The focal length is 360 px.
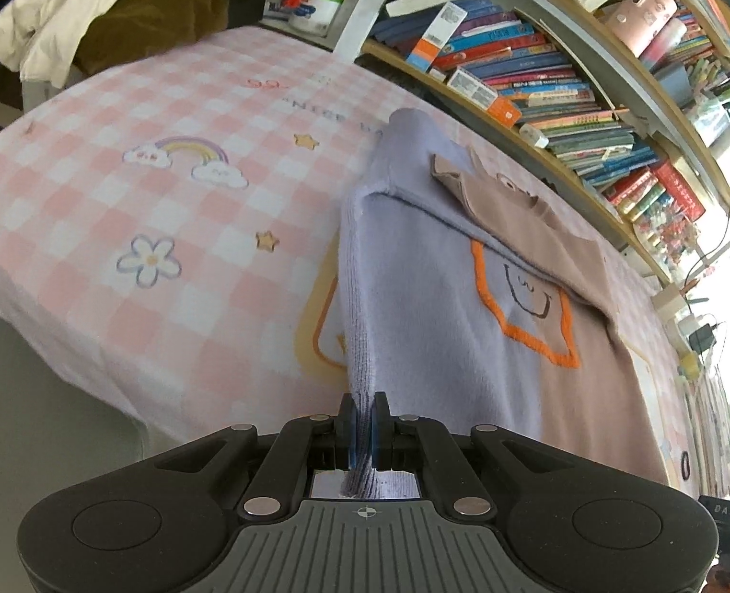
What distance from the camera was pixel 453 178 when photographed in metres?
0.313

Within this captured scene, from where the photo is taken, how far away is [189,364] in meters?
0.160

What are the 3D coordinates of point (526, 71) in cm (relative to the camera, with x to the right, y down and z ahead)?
(29.6, -42.4, 52.3)

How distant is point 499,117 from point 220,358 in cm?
61.7

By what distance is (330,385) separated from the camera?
7.38 inches

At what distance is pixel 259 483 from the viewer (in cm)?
6.4

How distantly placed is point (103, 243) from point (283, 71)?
1.153ft

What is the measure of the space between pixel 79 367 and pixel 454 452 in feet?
0.554

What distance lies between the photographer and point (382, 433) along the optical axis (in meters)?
0.098

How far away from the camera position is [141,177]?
0.680 feet

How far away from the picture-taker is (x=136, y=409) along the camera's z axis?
0.136m

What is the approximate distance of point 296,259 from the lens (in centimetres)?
22.7

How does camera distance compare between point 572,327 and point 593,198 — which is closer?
point 572,327

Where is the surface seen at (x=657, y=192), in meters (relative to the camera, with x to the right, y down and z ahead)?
(0.716, -0.269, 0.635)

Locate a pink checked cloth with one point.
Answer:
(126, 175)

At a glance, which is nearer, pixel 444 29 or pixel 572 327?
pixel 572 327

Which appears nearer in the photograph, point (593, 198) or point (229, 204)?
point (229, 204)

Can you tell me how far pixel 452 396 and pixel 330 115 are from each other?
32.4 centimetres
